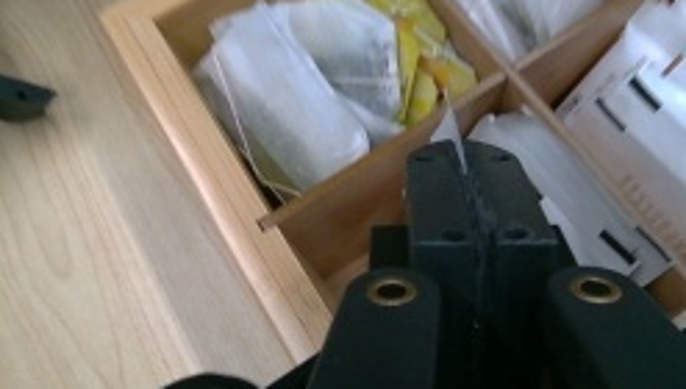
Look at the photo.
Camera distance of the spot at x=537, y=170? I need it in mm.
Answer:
146 millimeters
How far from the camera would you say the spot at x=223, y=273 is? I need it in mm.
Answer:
217 millimeters
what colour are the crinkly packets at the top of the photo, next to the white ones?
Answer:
they're yellow.
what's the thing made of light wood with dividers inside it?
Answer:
a wooden compartment box
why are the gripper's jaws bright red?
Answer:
they aren't red, the gripper's jaws are black.
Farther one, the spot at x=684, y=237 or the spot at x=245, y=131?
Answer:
the spot at x=245, y=131
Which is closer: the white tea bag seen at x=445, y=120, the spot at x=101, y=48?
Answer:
the white tea bag seen at x=445, y=120
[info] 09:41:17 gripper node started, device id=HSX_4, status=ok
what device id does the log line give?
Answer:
the device id is HSX_4.
